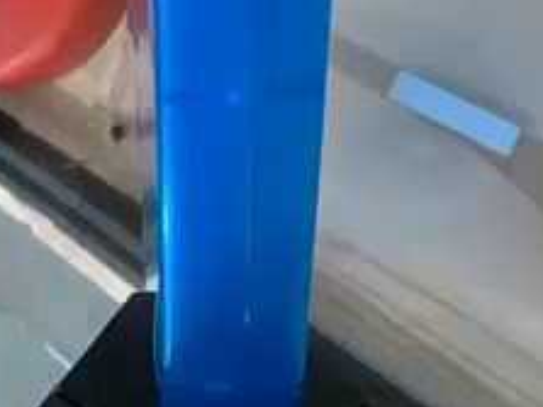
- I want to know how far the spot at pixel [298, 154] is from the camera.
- approximately 6.3 cm
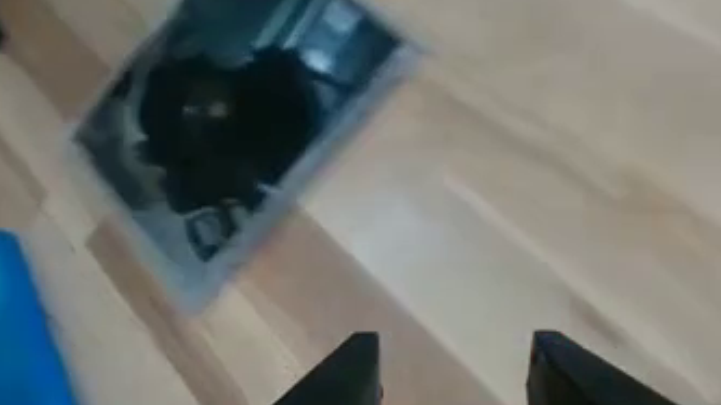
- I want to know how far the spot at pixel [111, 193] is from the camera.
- approximately 34.2 cm
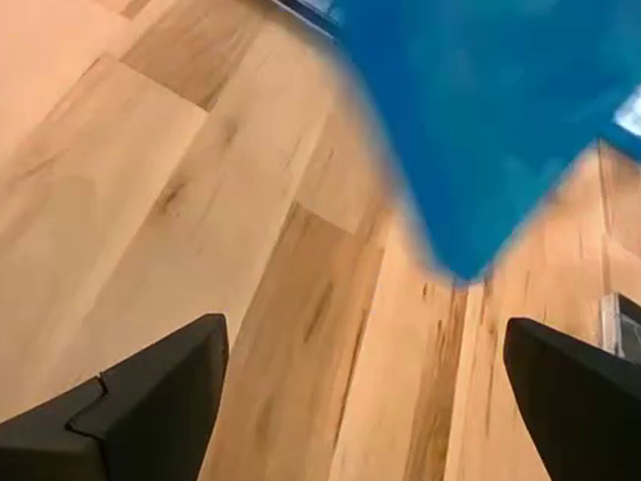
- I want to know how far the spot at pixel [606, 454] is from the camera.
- approximately 7.3 cm
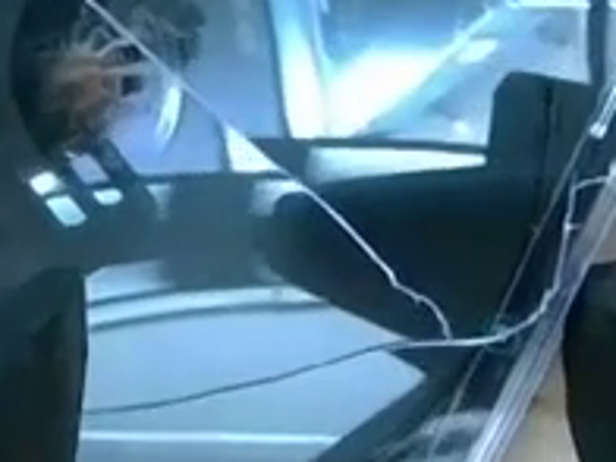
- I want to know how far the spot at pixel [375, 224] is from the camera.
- approximately 10.7 cm
